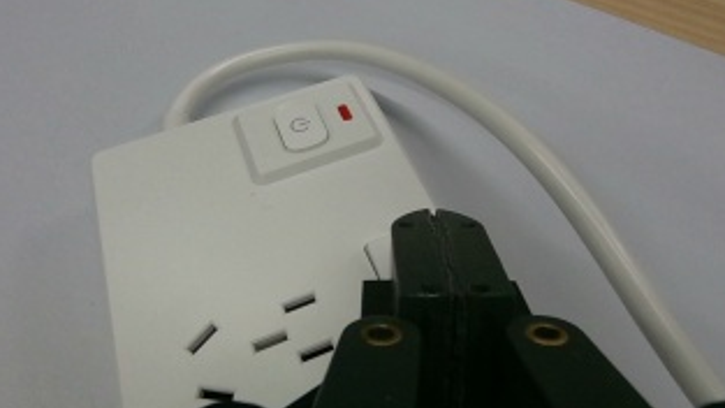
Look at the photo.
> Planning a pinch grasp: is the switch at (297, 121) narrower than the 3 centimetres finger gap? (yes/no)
yes
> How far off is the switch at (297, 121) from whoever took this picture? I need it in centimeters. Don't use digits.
fifteen centimetres
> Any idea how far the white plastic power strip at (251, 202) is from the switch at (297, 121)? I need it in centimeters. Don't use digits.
three centimetres
